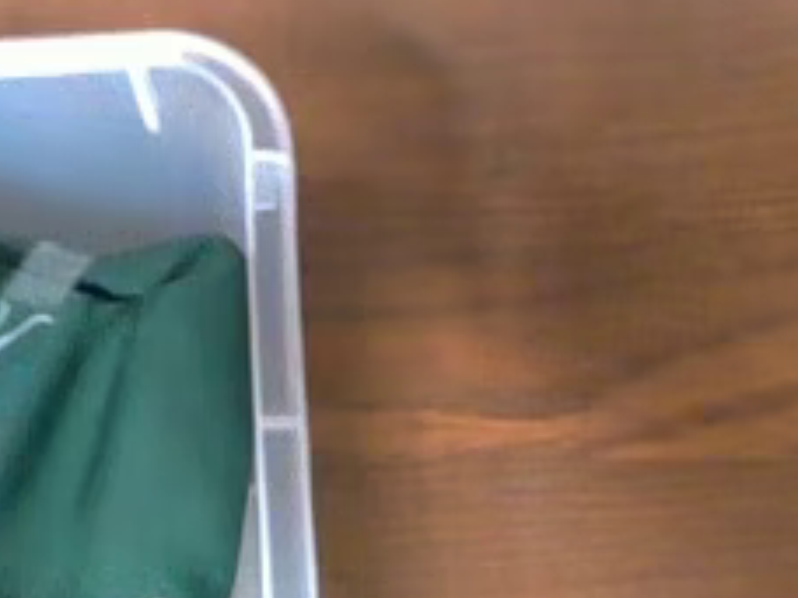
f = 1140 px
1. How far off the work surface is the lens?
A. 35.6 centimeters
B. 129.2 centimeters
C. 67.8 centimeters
A
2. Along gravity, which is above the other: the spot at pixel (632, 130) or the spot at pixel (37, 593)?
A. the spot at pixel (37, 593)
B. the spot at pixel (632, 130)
A
